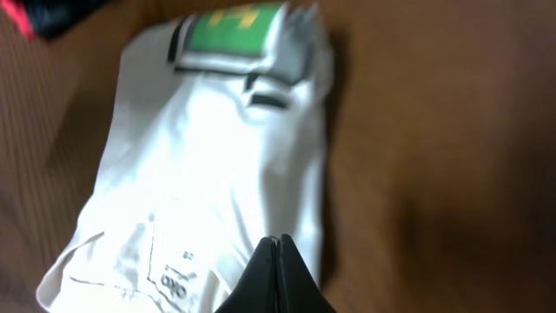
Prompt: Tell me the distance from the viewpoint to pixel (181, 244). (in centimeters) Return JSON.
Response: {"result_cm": 15.9}

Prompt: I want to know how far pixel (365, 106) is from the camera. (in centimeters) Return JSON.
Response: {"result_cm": 20.0}

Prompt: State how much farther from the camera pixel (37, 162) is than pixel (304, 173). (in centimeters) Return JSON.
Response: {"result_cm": 6.5}

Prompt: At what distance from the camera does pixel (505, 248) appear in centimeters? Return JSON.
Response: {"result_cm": 16.4}

